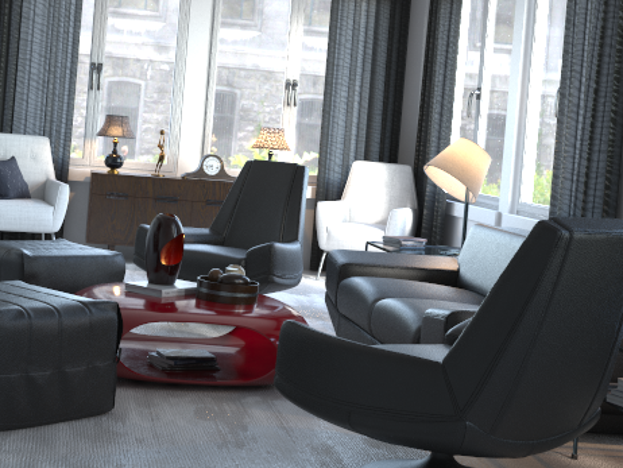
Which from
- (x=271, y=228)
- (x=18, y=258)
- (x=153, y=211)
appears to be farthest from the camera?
(x=153, y=211)

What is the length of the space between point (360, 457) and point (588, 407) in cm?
75

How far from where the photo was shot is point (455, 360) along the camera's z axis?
3060 mm

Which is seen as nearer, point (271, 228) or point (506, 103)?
point (271, 228)

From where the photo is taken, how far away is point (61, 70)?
26.9 feet

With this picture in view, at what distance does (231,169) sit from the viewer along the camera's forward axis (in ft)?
28.3

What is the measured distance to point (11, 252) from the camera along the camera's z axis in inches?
201

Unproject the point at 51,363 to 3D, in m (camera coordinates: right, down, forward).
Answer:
(-0.81, 0.40, 3.70)

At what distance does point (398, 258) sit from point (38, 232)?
9.54ft

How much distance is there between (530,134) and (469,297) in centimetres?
215

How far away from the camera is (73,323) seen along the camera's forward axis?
3.75 metres

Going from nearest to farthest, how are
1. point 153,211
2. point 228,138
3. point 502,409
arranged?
point 502,409, point 153,211, point 228,138

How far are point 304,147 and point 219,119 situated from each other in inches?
25.9

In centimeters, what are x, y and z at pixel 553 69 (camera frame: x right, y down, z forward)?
(134, -92, 677)

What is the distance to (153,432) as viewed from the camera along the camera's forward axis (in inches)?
148

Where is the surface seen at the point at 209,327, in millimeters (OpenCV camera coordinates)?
(-498, 452, 5848)

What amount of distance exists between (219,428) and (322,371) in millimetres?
760

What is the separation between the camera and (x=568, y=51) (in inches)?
243

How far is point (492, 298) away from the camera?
3013 millimetres

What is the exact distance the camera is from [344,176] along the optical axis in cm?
864

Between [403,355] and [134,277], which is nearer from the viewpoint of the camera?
[403,355]

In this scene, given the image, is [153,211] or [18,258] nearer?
[18,258]

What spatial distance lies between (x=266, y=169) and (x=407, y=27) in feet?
8.75
